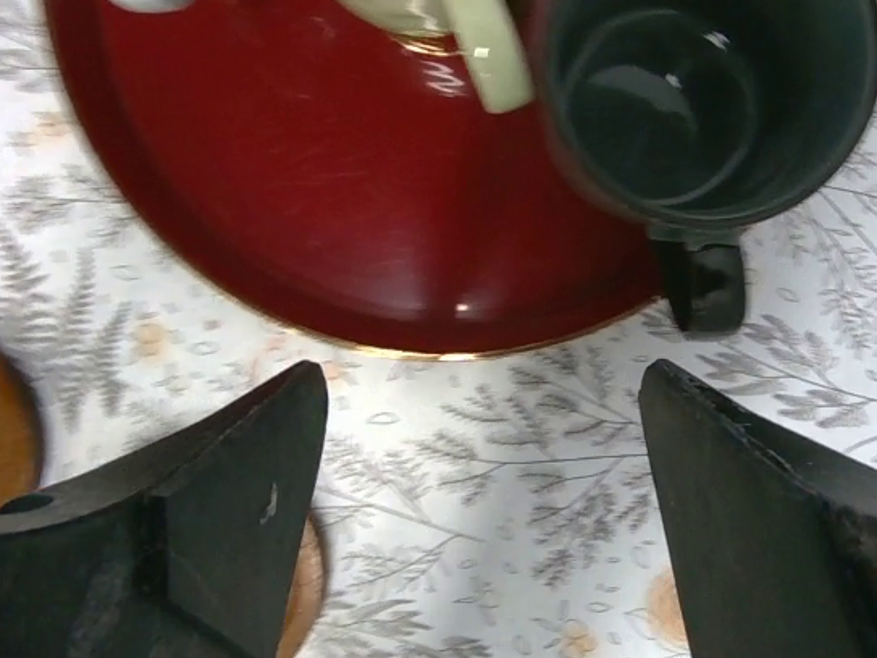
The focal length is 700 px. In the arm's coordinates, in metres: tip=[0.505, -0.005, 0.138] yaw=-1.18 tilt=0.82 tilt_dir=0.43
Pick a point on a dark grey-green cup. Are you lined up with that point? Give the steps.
Dark grey-green cup: pixel (708, 54)
Going straight down, the gripper lands at: (499, 319)
Error right in the picture ≈ 0.079 m
Error up in the picture ≈ 0.098 m
Picture right, in the arm's axes = (cos(yaw), sin(yaw)) = (cos(-1.18), sin(-1.18)) = (0.381, -0.925)
Picture up, in the arm's axes = (-sin(yaw), cos(yaw)) = (0.925, 0.381)
Move = error right × picture right + error up × picture up = 0.079 × (0.381, -0.925) + 0.098 × (0.925, 0.381) = (0.121, -0.036) m
New position = tip + move = (0.505, -0.005) + (0.121, -0.036) = (0.626, -0.041) m
Length of the move = √(0.121² + (-0.036)²) = 0.126 m
Lined up (within 0.02 m)? 0.126 ≥ 0.02, so no
